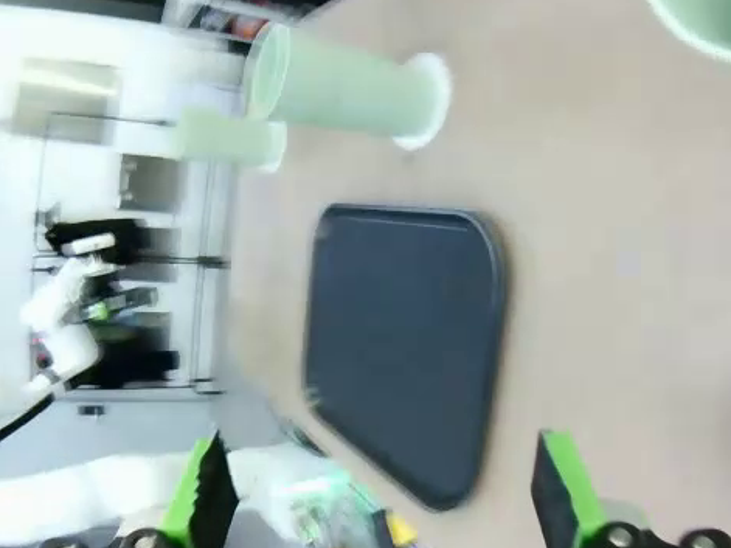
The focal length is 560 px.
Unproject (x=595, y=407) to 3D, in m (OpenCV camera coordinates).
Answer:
(0.150, 0.087, 0.340)

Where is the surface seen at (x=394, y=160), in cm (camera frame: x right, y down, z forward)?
(3.0, -11.5, 56.3)

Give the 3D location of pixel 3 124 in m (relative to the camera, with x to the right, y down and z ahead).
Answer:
(-2.629, -1.099, 3.417)

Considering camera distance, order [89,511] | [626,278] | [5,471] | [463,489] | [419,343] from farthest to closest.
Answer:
[5,471]
[89,511]
[419,343]
[463,489]
[626,278]

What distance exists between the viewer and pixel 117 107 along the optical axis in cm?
376.4

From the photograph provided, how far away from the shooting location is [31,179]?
3.533 m

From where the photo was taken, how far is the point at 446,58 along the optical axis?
0.492m

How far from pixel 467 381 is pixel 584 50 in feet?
0.886

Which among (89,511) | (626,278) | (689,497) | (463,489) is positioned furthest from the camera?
(89,511)

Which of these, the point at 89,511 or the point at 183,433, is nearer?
the point at 89,511

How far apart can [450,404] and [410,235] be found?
165 mm

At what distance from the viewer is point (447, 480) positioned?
18.15 inches

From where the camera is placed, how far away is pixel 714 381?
26.5cm

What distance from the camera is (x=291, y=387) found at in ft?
2.544

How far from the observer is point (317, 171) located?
730 mm

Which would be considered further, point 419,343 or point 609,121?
point 419,343

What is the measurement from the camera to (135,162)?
385.4 centimetres

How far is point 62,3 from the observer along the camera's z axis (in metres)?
3.539

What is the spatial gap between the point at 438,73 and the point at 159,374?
3.906 metres

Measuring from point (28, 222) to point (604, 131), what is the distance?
411.3cm

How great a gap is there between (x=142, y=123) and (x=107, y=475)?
359.9cm

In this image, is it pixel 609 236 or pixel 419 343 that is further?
pixel 419 343

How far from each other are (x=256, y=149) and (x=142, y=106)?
351.1 centimetres
